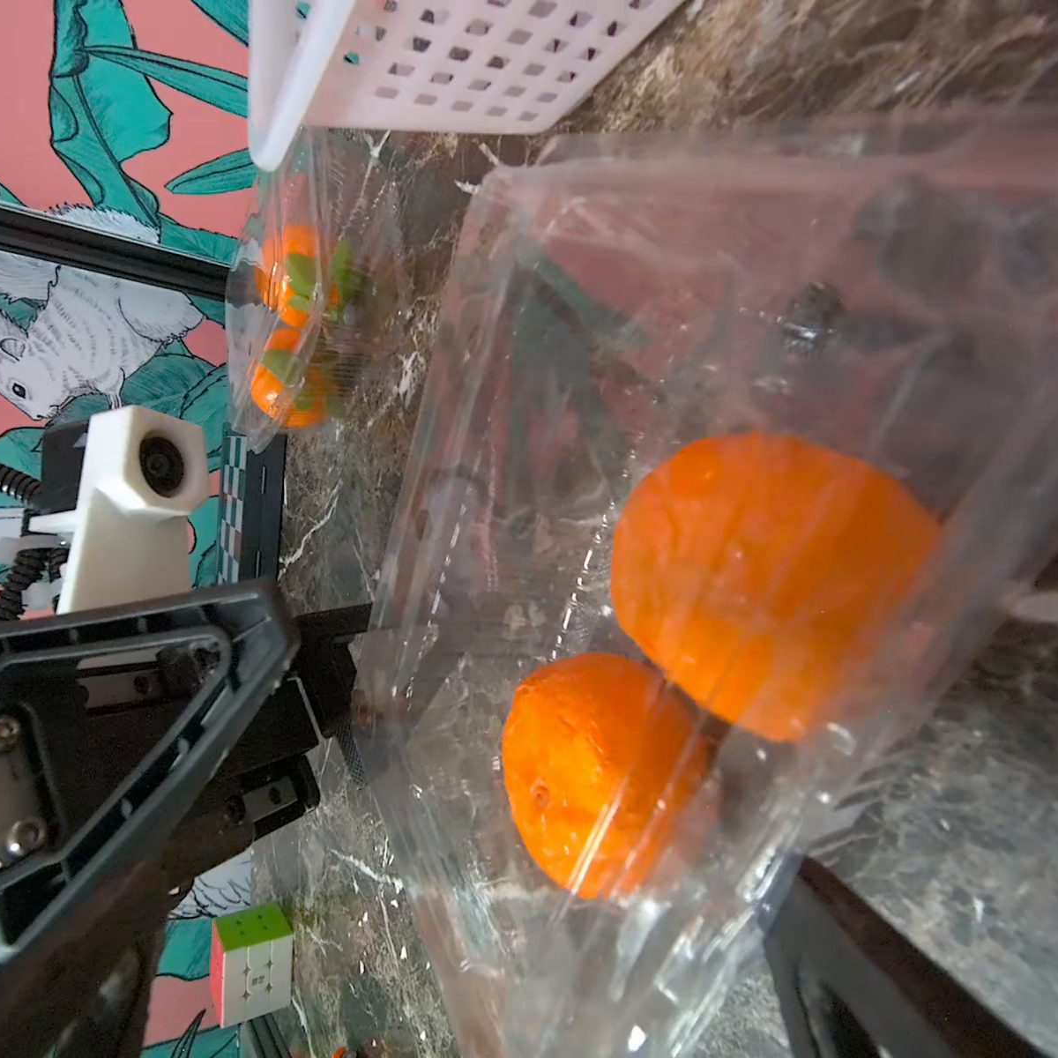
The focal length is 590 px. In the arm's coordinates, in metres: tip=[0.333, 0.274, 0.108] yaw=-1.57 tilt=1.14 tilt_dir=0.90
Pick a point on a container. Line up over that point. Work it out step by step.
Container: at (1031, 222)
Where the gripper would land: (797, 804)
Offset right in the image ≈ 0.052 m
Offset up in the image ≈ 0.109 m
Image right, in the arm's axes = (cos(yaw), sin(yaw)) = (cos(-1.57), sin(-1.57)) = (0.001, -1.000)
Image up, in the arm's axes = (-sin(yaw), cos(yaw)) = (1.000, 0.001)
Move = offset right * image right + offset up * image up = 0.052 * (0.001, -1.000) + 0.109 * (1.000, 0.001) = (0.109, -0.052) m
Goal = tip + move = (0.333, 0.274) + (0.109, -0.052) = (0.442, 0.222) m
Length of the move = sqrt(0.109^2 + (-0.052)^2) = 0.121 m
Lined up already (within 0.02 m)? 0.121 >= 0.02, so no
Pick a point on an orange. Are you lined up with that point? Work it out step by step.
Orange: at (602, 751)
Where the gripper would land: (797, 804)
Offset right in the image ≈ -0.024 m
Offset up in the image ≈ 0.011 m
Image right, in the arm's axes = (cos(yaw), sin(yaw)) = (cos(-1.57), sin(-1.57)) = (0.001, -1.000)
Image up, in the arm's axes = (-sin(yaw), cos(yaw)) = (1.000, 0.001)
Move = offset right * image right + offset up * image up = -0.024 * (0.001, -1.000) + 0.011 * (1.000, 0.001) = (0.011, 0.024) m
Goal = tip + move = (0.333, 0.274) + (0.011, 0.024) = (0.344, 0.298) m
Length of the move = sqrt(0.011^2 + 0.024^2) = 0.026 m
Lined up (within 0.02 m)? 0.026 >= 0.02, so no
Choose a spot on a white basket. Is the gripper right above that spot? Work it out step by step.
White basket: at (373, 63)
Where the gripper would land: (797, 804)
Offset right in the image ≈ -0.055 m
Offset up in the image ≈ 0.186 m
Image right, in the arm's axes = (cos(yaw), sin(yaw)) = (cos(-1.57), sin(-1.57)) = (0.001, -1.000)
Image up, in the arm's axes = (-sin(yaw), cos(yaw)) = (1.000, 0.001)
Move = offset right * image right + offset up * image up = -0.055 * (0.001, -1.000) + 0.186 * (1.000, 0.001) = (0.186, 0.055) m
Goal = tip + move = (0.333, 0.274) + (0.186, 0.055) = (0.519, 0.329) m
Length of the move = sqrt(0.186^2 + 0.055^2) = 0.194 m
Lined up (within 0.02 m)? 0.194 >= 0.02, so no
